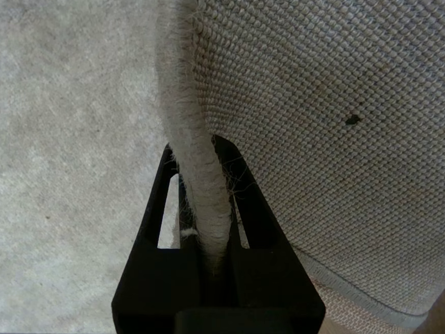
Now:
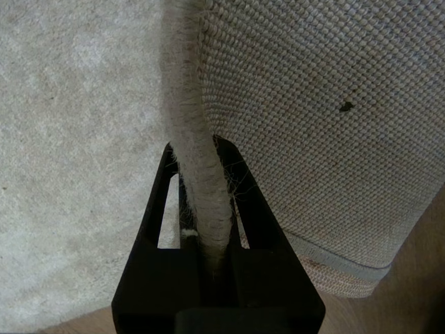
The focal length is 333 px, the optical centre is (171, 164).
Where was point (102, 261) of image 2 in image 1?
hidden
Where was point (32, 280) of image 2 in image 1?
[70, 307]
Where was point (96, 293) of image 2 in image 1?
hidden
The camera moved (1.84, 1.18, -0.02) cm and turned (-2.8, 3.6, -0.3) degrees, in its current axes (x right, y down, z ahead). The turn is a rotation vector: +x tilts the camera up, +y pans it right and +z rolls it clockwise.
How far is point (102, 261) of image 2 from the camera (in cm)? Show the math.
In image 1: hidden, so can't triangulate
Depth by eye ≈ 35.8 cm
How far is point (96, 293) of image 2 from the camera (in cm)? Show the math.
In image 1: hidden, so can't triangulate
Depth by eye ≈ 38.7 cm
